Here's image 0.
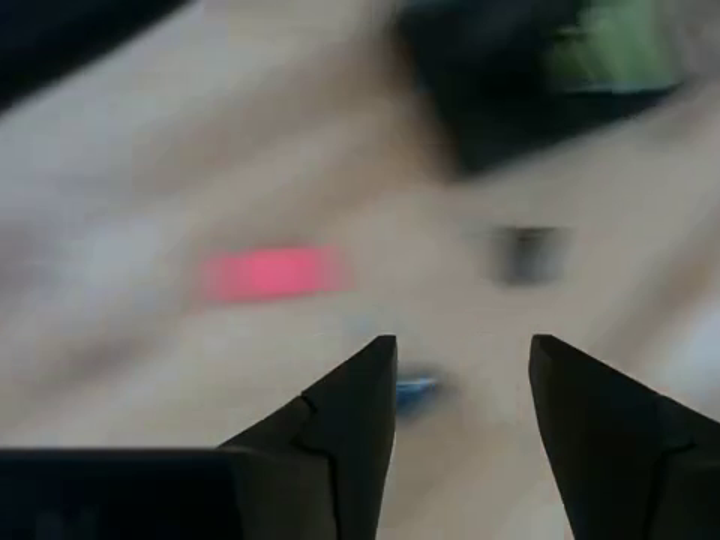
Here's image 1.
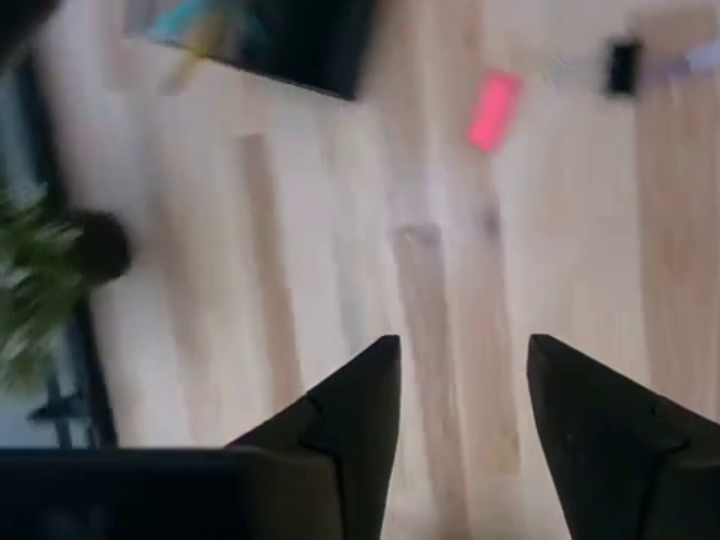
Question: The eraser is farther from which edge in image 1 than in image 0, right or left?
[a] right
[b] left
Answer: [b] left

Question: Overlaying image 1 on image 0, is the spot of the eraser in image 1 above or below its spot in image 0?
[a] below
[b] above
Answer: [b] above

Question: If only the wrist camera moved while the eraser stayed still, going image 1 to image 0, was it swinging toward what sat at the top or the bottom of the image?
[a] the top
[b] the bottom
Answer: [a] the top

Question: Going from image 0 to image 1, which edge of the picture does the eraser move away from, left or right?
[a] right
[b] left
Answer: [b] left

